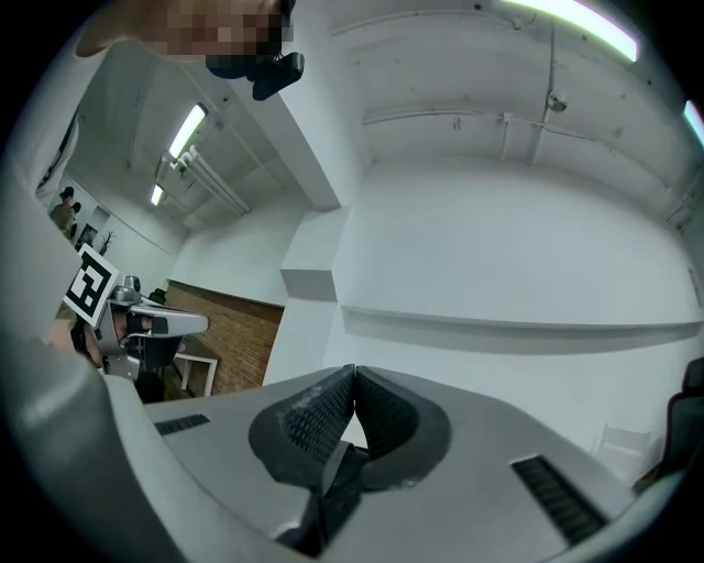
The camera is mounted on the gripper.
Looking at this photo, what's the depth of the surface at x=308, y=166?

It's roughly 32.9in from the lens.

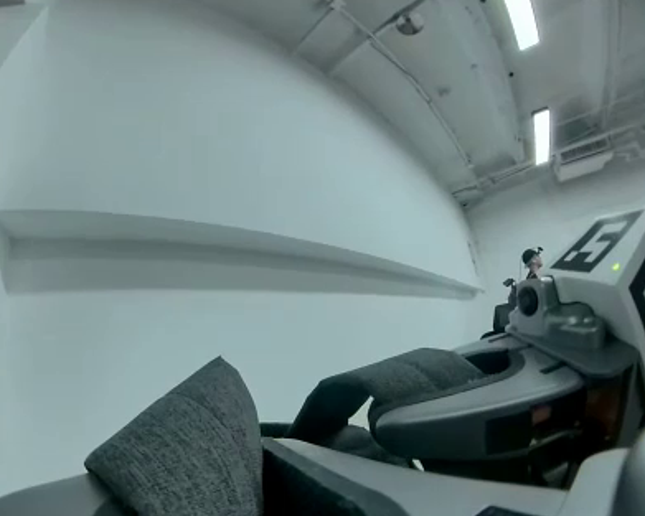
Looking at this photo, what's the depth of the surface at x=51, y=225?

It's roughly 14.3in from the lens.

